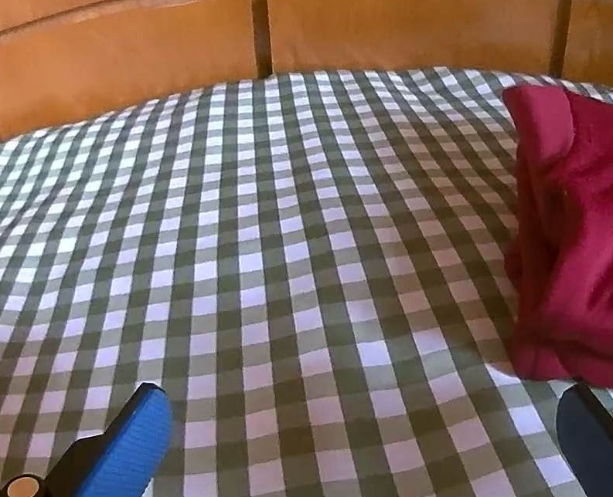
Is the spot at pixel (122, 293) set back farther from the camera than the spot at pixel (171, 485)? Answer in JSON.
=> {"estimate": true}
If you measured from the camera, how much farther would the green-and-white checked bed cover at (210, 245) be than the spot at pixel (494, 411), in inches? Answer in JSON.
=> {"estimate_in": 5.2}
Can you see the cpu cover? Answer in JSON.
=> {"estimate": false}
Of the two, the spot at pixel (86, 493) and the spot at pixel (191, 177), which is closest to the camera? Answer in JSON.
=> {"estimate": "spot at pixel (86, 493)"}
